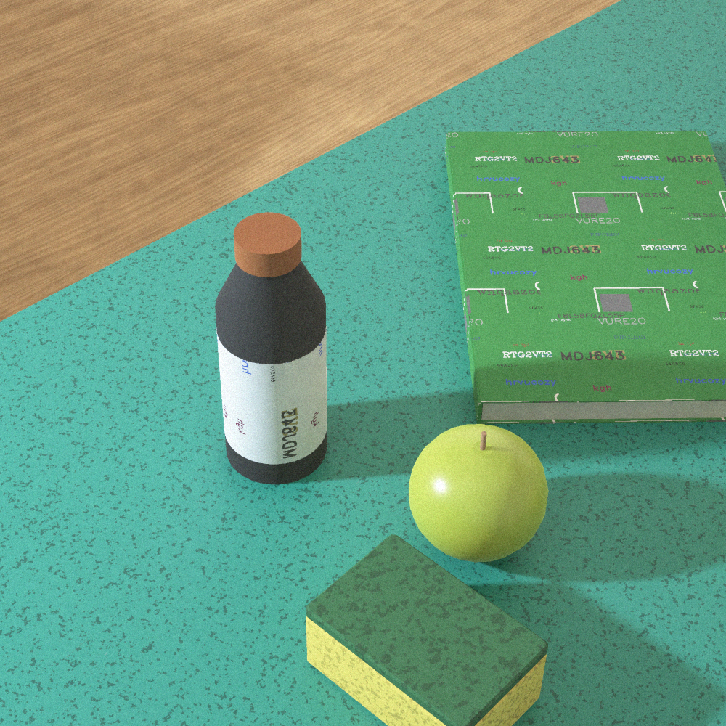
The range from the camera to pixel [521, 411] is 73.8 cm.
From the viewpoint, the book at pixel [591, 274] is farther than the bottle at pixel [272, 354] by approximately 15.7 cm.
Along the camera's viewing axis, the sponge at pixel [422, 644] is 59.3 cm out.
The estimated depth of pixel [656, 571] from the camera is 67.2 cm.
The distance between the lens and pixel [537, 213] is 84.5 cm.
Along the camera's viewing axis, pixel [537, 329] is 77.0 cm out.
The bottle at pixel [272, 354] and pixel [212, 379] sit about 12.2 cm from each other.
